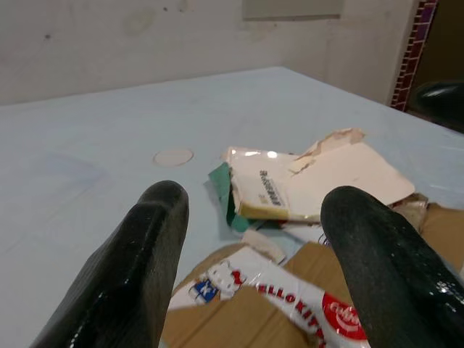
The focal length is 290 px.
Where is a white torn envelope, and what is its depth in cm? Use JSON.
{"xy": [276, 186], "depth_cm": 28.0}
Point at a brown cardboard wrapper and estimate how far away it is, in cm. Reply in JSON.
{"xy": [245, 320], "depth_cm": 16.7}
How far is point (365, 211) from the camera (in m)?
0.08
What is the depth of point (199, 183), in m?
0.31
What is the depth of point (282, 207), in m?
0.25
